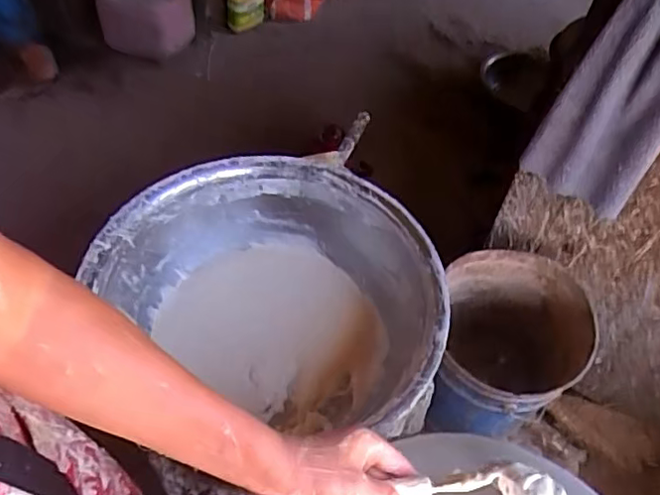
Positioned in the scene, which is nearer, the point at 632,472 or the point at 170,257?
the point at 170,257

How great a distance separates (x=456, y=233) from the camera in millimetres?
2134

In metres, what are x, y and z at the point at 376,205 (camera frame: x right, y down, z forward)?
(0.082, -0.074, 1.048)

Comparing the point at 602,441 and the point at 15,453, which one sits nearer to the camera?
the point at 15,453

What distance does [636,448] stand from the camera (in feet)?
4.554

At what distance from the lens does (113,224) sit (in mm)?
944

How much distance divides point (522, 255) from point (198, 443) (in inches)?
36.67

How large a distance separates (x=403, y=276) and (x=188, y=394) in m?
0.622

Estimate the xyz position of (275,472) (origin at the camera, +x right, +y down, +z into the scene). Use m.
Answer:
(-0.039, 0.163, 0.432)

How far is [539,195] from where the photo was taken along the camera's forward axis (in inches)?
47.16

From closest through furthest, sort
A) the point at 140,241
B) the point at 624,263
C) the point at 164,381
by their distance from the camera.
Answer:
the point at 164,381 < the point at 140,241 < the point at 624,263

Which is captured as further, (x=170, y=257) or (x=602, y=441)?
(x=602, y=441)

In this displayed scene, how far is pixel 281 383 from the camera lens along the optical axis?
1.011 meters

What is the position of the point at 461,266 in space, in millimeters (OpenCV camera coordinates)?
(267, 38, 1208)

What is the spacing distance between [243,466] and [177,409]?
64mm

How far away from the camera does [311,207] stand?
43.96 inches

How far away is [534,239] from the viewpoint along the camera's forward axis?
126.2 centimetres

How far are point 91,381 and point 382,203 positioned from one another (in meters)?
0.703

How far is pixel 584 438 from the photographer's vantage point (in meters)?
1.426

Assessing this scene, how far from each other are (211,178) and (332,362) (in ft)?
1.275

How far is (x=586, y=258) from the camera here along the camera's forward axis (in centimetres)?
120.2

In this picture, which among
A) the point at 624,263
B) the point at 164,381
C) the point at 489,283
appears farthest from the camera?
the point at 489,283

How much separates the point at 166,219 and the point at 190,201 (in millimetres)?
58
